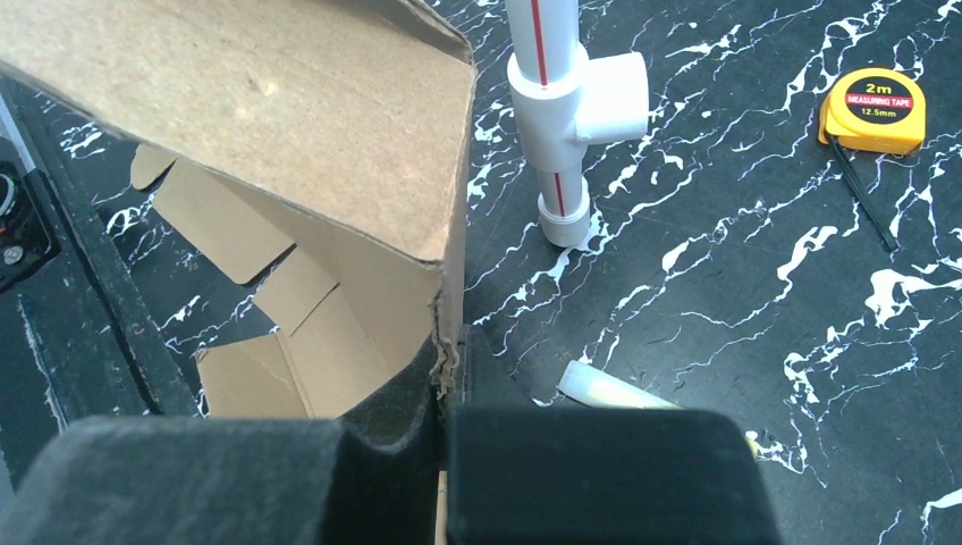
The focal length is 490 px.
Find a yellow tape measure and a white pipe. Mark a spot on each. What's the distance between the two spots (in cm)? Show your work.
Yellow tape measure: pixel (872, 107), depth ≈ 33.0 cm
White pipe: pixel (579, 97), depth ≈ 20.7 cm
Gap in the image plane ≈ 22.8 cm
Depth gap = 33.0 - 20.7 = 12.3 cm
Total distance = sqrt(gap in the image plane^2 + depth gap^2) = sqrt(22.8^2 + 12.3^2) = 25.9 cm
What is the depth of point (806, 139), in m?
0.354
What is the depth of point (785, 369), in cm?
30.5
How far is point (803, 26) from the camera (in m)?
0.386
